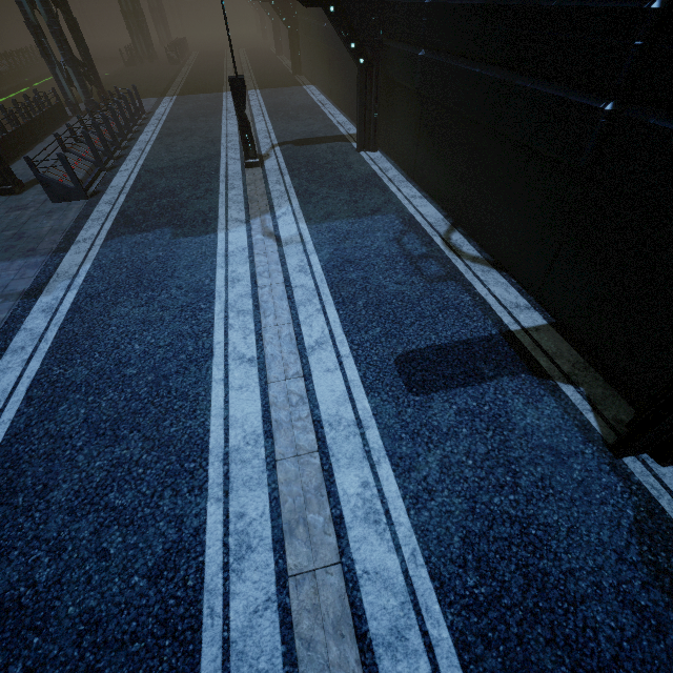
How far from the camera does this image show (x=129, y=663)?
3023 millimetres

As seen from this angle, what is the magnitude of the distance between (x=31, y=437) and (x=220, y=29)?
78.7 metres

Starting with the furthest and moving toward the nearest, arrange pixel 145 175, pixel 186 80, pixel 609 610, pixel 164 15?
1. pixel 164 15
2. pixel 186 80
3. pixel 145 175
4. pixel 609 610

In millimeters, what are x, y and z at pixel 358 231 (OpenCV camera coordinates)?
(534, -2592, 8336)

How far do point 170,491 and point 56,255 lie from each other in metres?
7.18

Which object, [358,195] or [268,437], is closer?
[268,437]

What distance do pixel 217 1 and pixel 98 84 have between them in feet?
186

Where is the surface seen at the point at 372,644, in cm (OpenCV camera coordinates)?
(33, 282, 309)

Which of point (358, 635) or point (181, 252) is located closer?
point (358, 635)

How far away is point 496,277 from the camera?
6.87m

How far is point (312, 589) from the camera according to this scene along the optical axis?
3.34 m

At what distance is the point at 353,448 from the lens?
438 cm

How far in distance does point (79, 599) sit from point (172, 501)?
1.12 m

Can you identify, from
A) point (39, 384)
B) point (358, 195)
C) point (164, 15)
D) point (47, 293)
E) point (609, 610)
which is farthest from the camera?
point (164, 15)

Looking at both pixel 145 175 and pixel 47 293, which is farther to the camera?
pixel 145 175

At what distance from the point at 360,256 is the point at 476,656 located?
259 inches

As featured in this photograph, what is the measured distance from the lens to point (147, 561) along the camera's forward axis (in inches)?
141

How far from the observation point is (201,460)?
14.2ft

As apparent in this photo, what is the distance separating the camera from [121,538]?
372 cm

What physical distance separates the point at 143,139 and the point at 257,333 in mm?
13815

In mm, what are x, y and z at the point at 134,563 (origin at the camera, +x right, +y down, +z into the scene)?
(-2142, 2398, 3561)

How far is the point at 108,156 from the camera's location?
12469 mm

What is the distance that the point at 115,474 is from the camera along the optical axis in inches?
167
